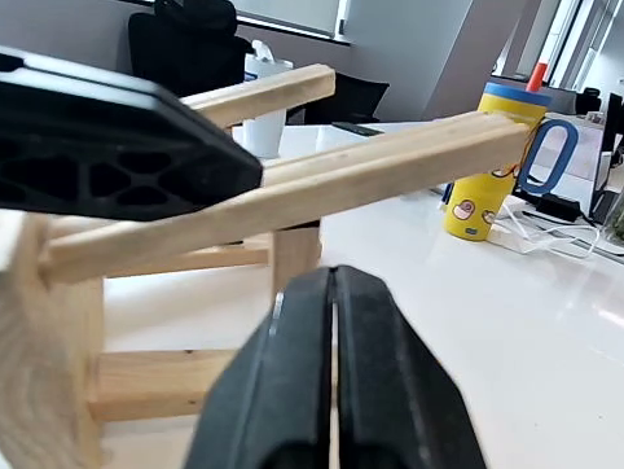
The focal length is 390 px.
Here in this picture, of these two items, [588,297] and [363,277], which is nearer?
[363,277]

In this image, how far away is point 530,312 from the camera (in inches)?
16.10

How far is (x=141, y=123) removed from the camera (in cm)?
8.6

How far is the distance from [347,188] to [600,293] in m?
0.507

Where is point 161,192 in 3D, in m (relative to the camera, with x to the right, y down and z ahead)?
(-0.037, -0.010, 0.098)

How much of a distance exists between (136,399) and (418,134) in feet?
0.546

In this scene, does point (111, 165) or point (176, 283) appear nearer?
point (111, 165)

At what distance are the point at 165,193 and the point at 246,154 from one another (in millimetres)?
23

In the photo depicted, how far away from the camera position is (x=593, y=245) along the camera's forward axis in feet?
2.066

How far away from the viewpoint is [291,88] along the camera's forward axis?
0.830 ft

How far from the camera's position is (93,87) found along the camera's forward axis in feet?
0.281

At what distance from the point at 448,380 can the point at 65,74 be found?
0.319 feet

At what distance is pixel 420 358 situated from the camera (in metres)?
0.065

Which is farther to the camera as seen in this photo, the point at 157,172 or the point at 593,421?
the point at 593,421

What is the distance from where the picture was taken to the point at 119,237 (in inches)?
4.87

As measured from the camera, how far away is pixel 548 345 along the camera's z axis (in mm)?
360

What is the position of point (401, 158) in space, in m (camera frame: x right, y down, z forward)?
(0.030, -0.025, 0.131)

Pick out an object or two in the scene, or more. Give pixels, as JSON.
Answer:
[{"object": "crossbar", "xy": [181, 382]}]
